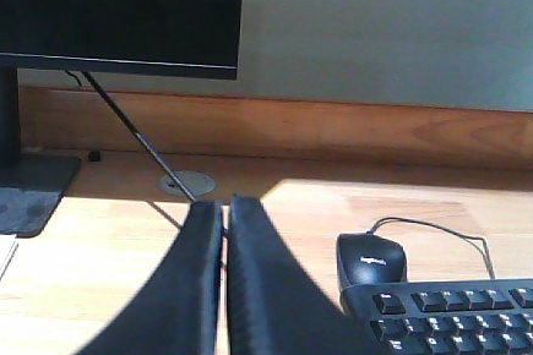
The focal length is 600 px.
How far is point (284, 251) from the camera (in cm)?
9.2
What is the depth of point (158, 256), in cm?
56.8
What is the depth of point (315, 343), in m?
0.069
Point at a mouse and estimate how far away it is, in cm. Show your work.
Pixel: (366, 257)
Opposite edges: (337, 262), (405, 258)
Span in pixels = √((405 − 337)² + (262 − 258)²) = 68 px
Physical span ≈ 6.2 cm
Distance = focal length × physical span ÷ span in pixels = 600 × 6.2 ÷ 68 = 54.7 cm
